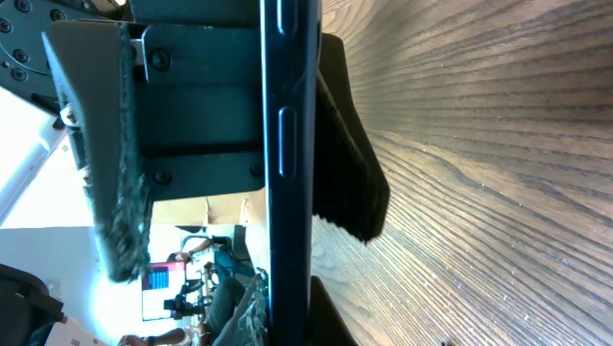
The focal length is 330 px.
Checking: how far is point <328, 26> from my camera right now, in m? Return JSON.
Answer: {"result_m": 0.379}
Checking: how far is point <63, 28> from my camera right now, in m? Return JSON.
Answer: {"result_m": 0.088}
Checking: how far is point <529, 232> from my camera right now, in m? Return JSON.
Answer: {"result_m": 0.161}
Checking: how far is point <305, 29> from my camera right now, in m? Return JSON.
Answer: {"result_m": 0.052}
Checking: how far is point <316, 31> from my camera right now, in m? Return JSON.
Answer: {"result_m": 0.053}
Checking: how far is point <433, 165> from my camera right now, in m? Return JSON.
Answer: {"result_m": 0.222}
